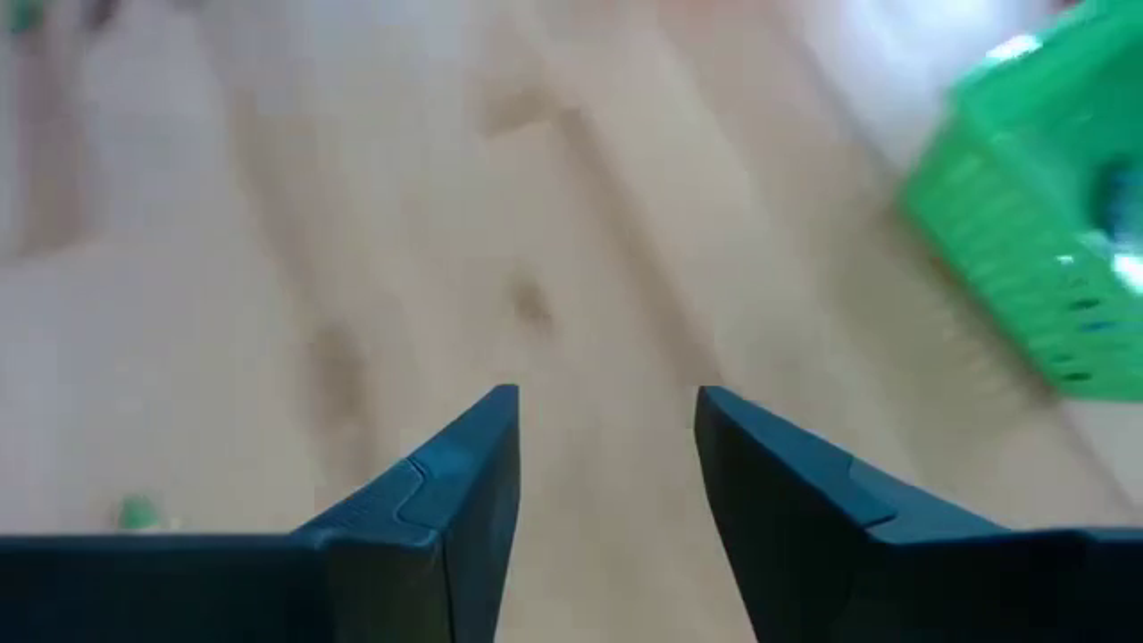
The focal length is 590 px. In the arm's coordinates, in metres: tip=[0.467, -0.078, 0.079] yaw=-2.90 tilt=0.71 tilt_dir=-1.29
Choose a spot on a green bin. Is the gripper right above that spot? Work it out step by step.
Green bin: pixel (1033, 243)
Spot straight below the gripper: (610, 464)
Error right in the picture ≈ 0.118 m
Error up in the picture ≈ 0.056 m
Picture right, in the arm's axes = (cos(yaw), sin(yaw)) = (cos(-2.90), sin(-2.90)) = (-0.971, -0.239)
Picture up, in the arm's axes = (-sin(yaw), cos(yaw)) = (0.239, -0.971)
Move = error right × picture right + error up × picture up = 0.118 × (-0.971, -0.239) + 0.056 × (0.239, -0.971) = (-0.101, -0.083) m
New position = tip + move = (0.467, -0.078) + (-0.101, -0.083) = (0.366, -0.161) m
Length of the move = √((-0.101)² + (-0.083)²) = 0.131 m
Lined up (within 0.02 m)? 0.131 ≥ 0.02, so no
